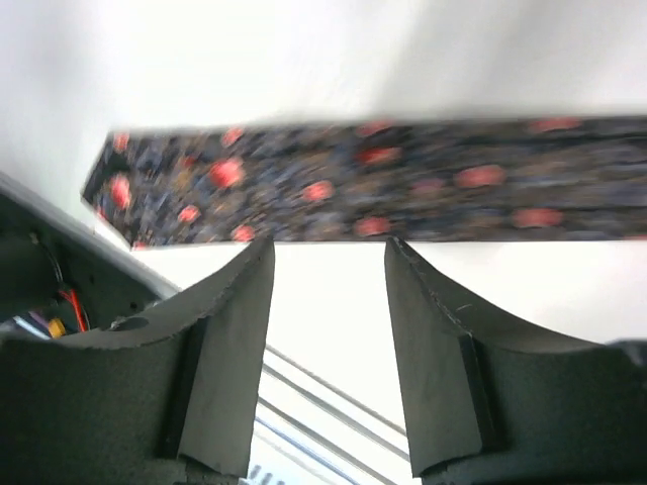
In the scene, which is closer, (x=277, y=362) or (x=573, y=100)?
(x=573, y=100)

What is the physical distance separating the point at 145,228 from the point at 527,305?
0.247 m

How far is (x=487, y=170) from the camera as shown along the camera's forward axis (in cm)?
21.0

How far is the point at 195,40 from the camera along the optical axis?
24.5 cm

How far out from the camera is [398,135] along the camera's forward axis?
22.0cm

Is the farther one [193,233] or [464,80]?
[193,233]

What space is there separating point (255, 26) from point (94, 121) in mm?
131

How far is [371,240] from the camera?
0.775 ft

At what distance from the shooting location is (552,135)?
0.200 m

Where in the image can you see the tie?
(404, 182)

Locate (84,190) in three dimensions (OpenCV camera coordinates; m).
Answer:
(-0.171, -0.032, 0.292)

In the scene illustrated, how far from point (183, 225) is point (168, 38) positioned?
0.116 meters

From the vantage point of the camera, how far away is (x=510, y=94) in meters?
0.203

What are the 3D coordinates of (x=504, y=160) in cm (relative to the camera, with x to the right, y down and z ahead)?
(9.2, -3.8, 20.7)

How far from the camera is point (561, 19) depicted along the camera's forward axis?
19.2 centimetres

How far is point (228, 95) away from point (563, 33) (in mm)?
178

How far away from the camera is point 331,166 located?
0.769ft
